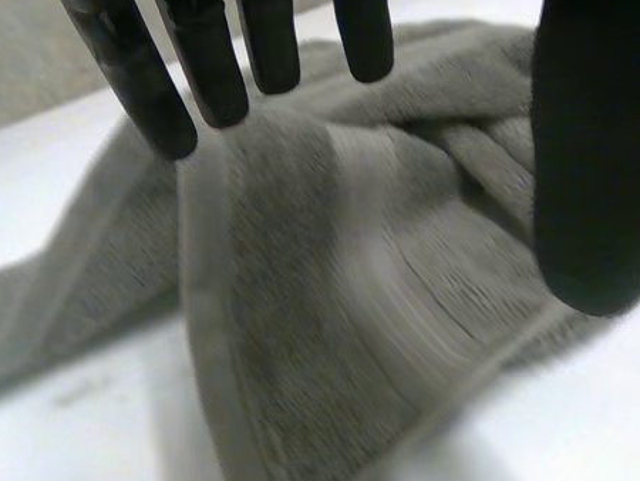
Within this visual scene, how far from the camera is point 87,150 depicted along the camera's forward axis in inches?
22.48

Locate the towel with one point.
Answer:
(332, 305)

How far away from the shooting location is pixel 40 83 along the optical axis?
72.1 cm

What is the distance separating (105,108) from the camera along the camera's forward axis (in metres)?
0.67

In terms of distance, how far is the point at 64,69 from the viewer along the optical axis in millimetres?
722

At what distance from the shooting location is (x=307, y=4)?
2.577 feet

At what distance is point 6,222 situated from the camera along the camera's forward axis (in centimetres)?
48.1

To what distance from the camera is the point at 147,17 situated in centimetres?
72.3

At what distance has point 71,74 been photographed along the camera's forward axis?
0.73 metres
